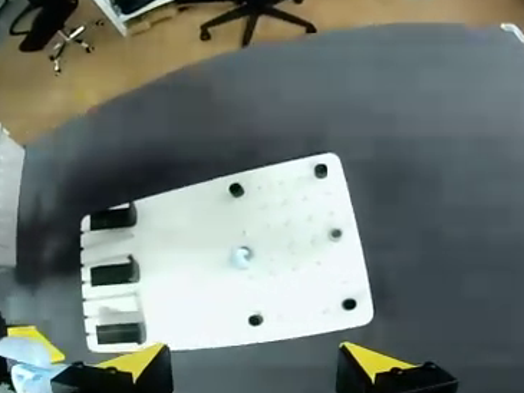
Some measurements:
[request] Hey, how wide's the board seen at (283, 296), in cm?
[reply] 15.8cm.
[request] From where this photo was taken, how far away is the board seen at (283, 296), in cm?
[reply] 25.8cm.
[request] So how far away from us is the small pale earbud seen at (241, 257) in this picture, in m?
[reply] 0.265m.
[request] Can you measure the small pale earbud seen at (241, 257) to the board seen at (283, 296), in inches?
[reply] 1.9in.
